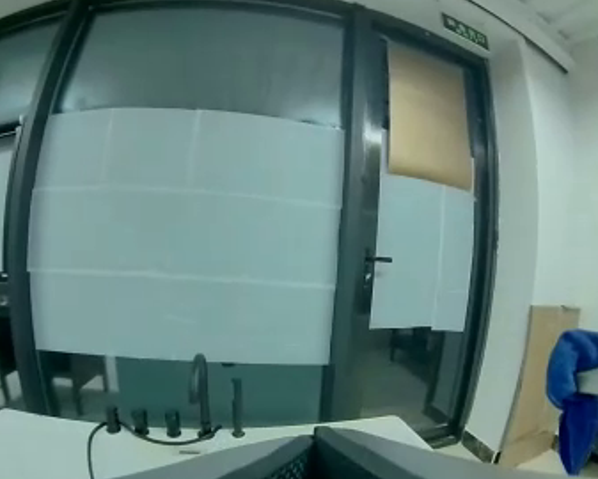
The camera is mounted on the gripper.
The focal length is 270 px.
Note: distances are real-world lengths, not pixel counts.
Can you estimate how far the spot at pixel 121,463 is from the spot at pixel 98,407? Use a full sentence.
The segment joining the spot at pixel 98,407 and the spot at pixel 121,463 has a length of 77.9 centimeters.
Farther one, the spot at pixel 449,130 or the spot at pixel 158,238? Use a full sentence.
Between the spot at pixel 158,238 and the spot at pixel 449,130, the one that lies farther from the camera is the spot at pixel 449,130.
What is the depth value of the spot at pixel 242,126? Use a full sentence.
The range from the camera to the spot at pixel 242,126 is 121.7 centimeters.
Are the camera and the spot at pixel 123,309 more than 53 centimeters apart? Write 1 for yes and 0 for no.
1
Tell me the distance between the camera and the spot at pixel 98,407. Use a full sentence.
From the lens, the spot at pixel 98,407 is about 97.2 centimeters away.
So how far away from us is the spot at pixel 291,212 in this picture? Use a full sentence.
The z-distance from the camera to the spot at pixel 291,212 is 122.4 centimeters.
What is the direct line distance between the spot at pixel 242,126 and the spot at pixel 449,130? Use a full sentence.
A straight line from the spot at pixel 242,126 to the spot at pixel 449,130 would be 111.4 centimeters long.
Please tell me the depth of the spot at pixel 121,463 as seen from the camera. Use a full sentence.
Along the camera's viewing axis, the spot at pixel 121,463 is 45.8 centimeters out.
